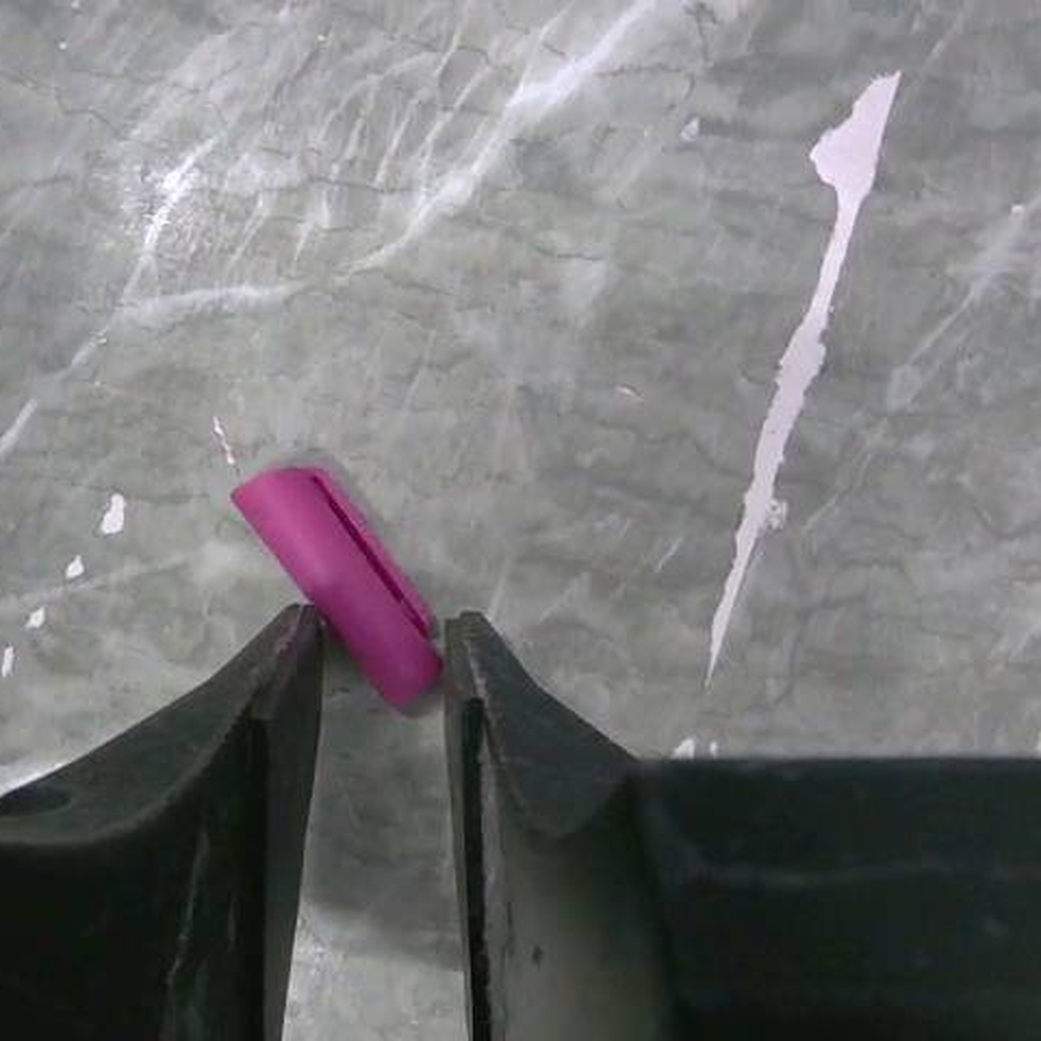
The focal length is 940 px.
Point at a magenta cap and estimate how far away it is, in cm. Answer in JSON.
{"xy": [302, 515], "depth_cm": 15.0}
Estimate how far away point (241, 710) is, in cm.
10.2
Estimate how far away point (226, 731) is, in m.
0.096
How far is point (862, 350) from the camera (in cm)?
15.2
